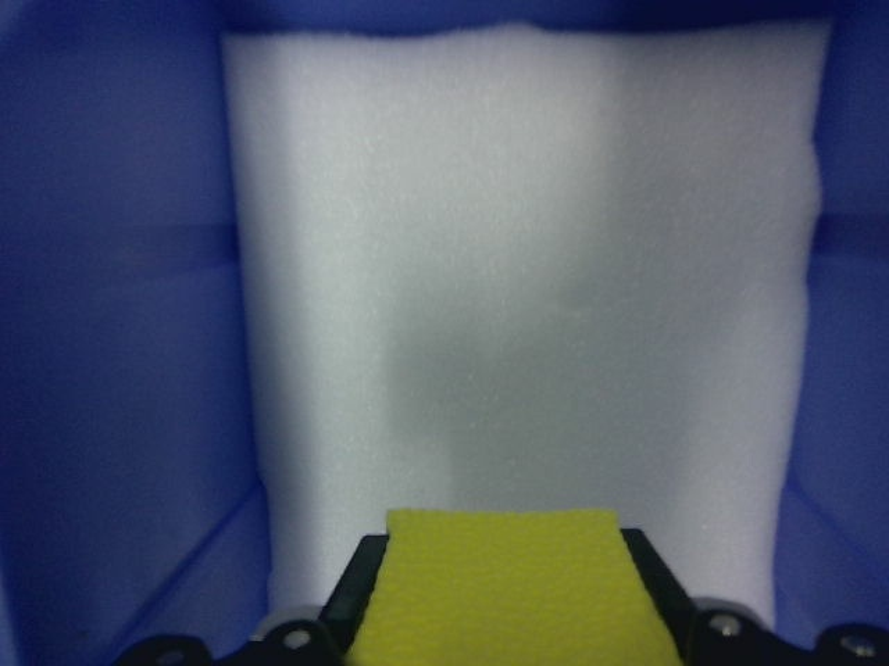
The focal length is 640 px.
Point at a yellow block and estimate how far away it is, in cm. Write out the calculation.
Location: (500, 583)
Edge pixels: (374, 588), (645, 588)
Size in pixels = 645 - 374 = 271 px
Real size ≈ 5.3 cm
Depth = focal length × real size / size in pixels = 640 × 5.3 / 271 = 12.5 cm
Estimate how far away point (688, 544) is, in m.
0.24
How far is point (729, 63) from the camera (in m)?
0.21
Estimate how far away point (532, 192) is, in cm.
22.7
